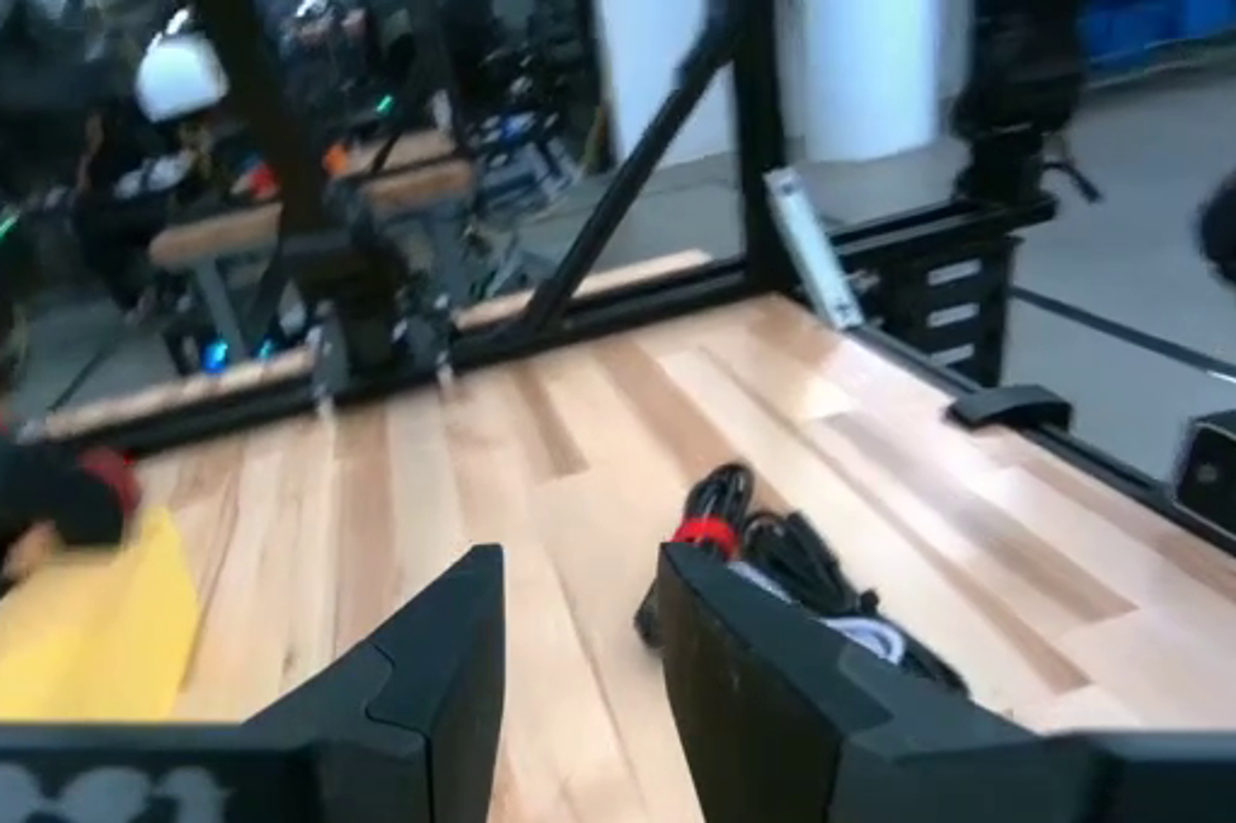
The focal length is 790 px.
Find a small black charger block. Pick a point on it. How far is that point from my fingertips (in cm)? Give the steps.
Where the fingertips would meet: pixel (588, 580), depth ≈ 11.0 cm
Small black charger block: pixel (1227, 480), depth ≈ 33.4 cm
Forward = object depth − fingertip depth = 33.4 − 11.0 = 22.4 cm
Right of the fingertips ≈ 29.7 cm
Down from the fingertips ≈ -0.3 cm
Distance = √(forward² + right² + down²) = √(22.4² + 29.7² + (-0.3)²) = 37.2 cm
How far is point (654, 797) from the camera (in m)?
0.29
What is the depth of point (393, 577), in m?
0.46
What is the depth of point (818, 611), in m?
0.34
